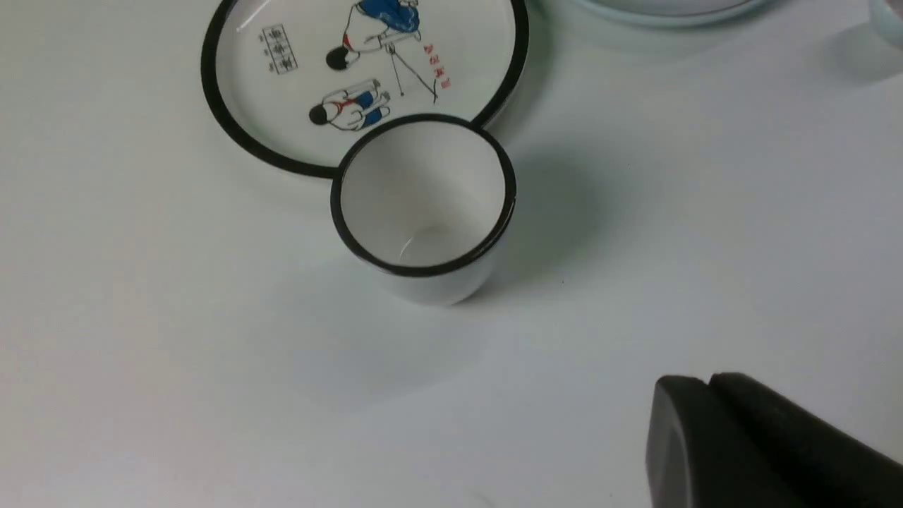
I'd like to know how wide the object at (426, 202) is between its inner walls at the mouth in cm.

6.9 cm

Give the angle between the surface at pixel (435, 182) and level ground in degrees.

80 degrees

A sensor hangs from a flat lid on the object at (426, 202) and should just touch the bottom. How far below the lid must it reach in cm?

7.2 cm

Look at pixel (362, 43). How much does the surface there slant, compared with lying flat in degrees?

1 degree

